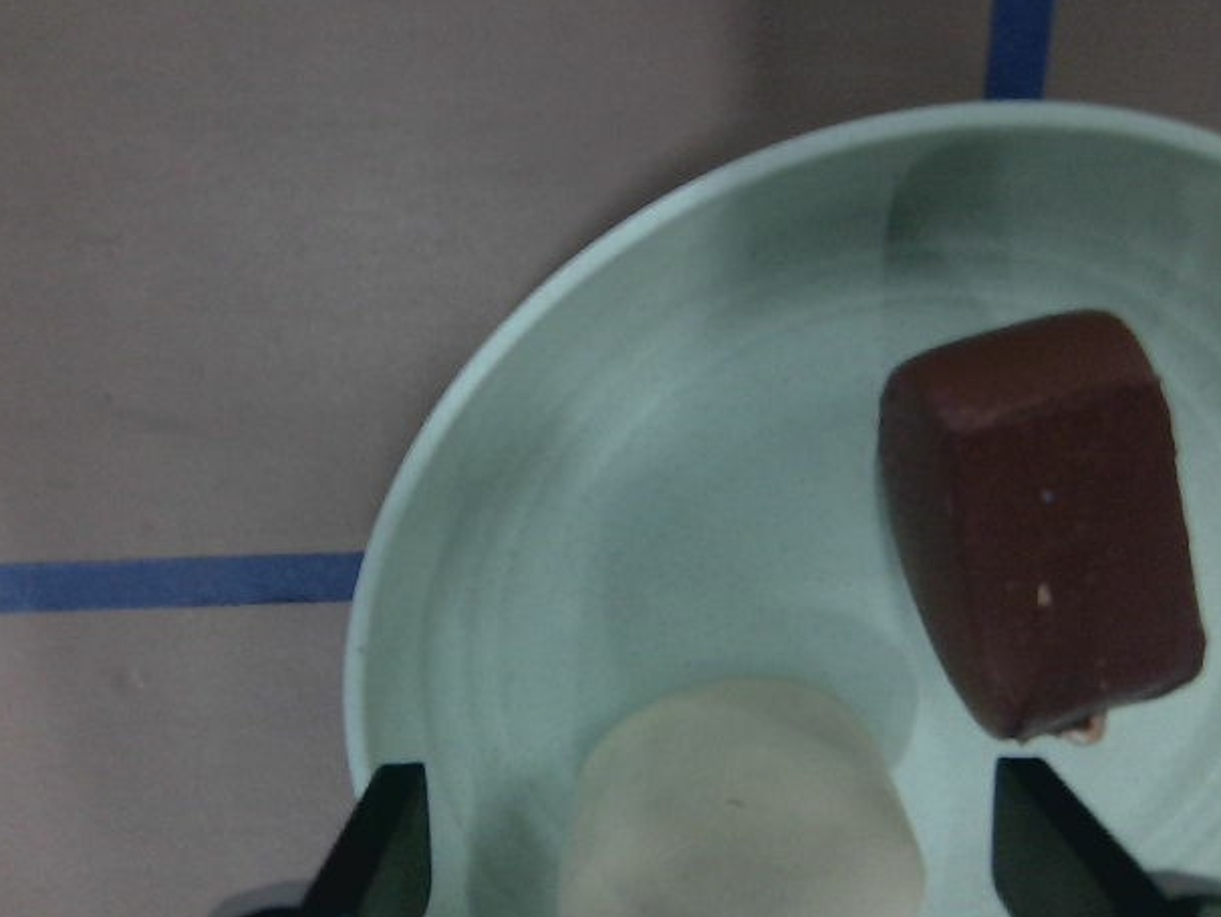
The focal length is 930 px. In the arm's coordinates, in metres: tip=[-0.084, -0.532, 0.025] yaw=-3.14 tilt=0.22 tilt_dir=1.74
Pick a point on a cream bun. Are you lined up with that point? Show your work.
Cream bun: at (738, 809)
Going straight down, the gripper lands at: (704, 783)
Offset right in the picture ≈ 0.004 m
Offset up in the picture ≈ 0.006 m, ignoring height (the point only appears below the landing spot because of the viewpoint)
Picture right, in the arm's axes = (cos(yaw), sin(yaw)) = (cos(-3.14), sin(-3.14)) = (-1.000, -0.002)
Picture up, in the arm's axes = (-sin(yaw), cos(yaw)) = (0.002, -1.000)
Move = offset right × picture right + offset up × picture up = 0.004 × (-1.000, -0.002) + 0.006 × (0.002, -1.000) = (-0.004, -0.006) m
New position = tip + move = (-0.084, -0.532) + (-0.004, -0.006) = (-0.088, -0.538) m
Distance to move = √((-0.004)² + (-0.006)²) = 0.007 m
Lined up (within 0.02 m)? 0.007 < 0.02, so yes
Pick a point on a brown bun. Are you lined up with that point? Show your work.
Brown bun: at (1040, 514)
Going straight down, the gripper lands at: (704, 783)
Offset right in the picture ≈ 0.042 m
Offset up in the picture ≈ 0.057 m
Picture right, in the arm's axes = (cos(yaw), sin(yaw)) = (cos(-3.14), sin(-3.14)) = (-1.000, -0.002)
Picture up, in the arm's axes = (-sin(yaw), cos(yaw)) = (0.002, -1.000)
Move = offset right × picture right + offset up × picture up = 0.042 × (-1.000, -0.002) + 0.057 × (0.002, -1.000) = (-0.042, -0.057) m
New position = tip + move = (-0.084, -0.532) + (-0.042, -0.057) = (-0.126, -0.589) m
Distance to move = √((-0.042)² + (-0.057)²) = 0.071 m
Lined up (within 0.02 m)? 0.071 ≥ 0.02, so no
